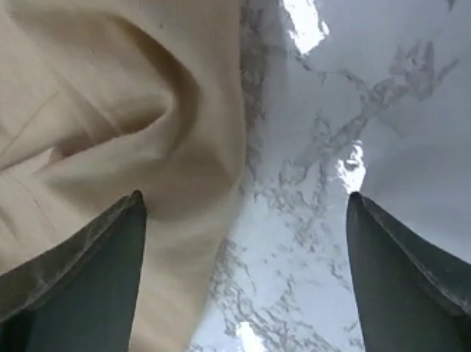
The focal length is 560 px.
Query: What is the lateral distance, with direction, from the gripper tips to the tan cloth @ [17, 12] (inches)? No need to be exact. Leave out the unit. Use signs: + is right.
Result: -2
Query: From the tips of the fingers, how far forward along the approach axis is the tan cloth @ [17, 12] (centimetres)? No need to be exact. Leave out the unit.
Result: 3
